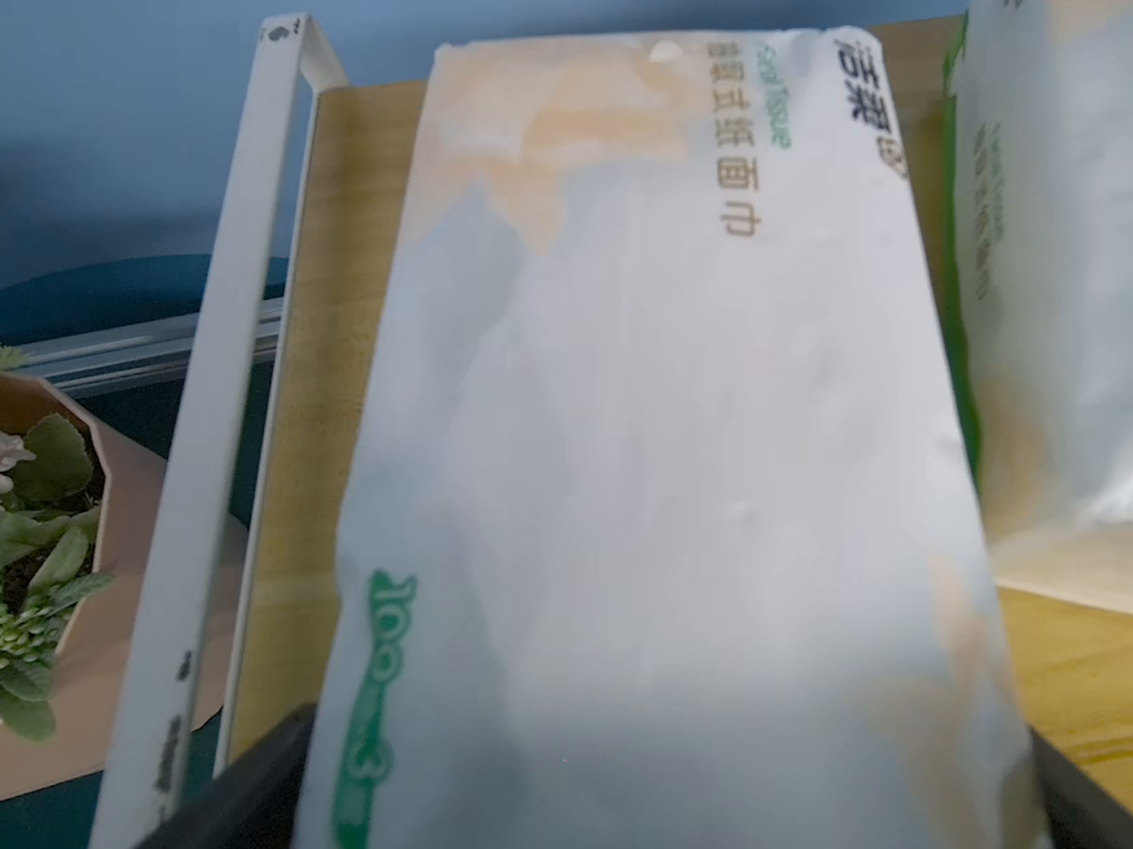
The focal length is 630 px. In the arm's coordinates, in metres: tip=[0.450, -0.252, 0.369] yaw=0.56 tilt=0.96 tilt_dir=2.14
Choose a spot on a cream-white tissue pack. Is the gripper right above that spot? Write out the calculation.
Cream-white tissue pack: pixel (747, 520)
Spot straight below the gripper: (650, 690)
Gap right in the image ≈ 0.012 m
Gap up in the image ≈ 0.016 m
Image right, in the arm's axes = (cos(yaw), sin(yaw)) = (cos(0.56), sin(0.56)) = (0.847, 0.531)
Image up, in the arm's axes = (-sin(yaw), cos(yaw)) = (-0.531, 0.847)
Move = gap right × image right + gap up × image up = 0.012 × (0.847, 0.531) + 0.016 × (-0.531, 0.847) = (0.002, 0.020) m
New position = tip + move = (0.450, -0.252) + (0.002, 0.020) = (0.452, -0.232) m
Distance to move = √(0.002² + 0.020²) = 0.02010 m
Lined up (within 0.02 m)? 0.02010 ≥ 0.02, so no
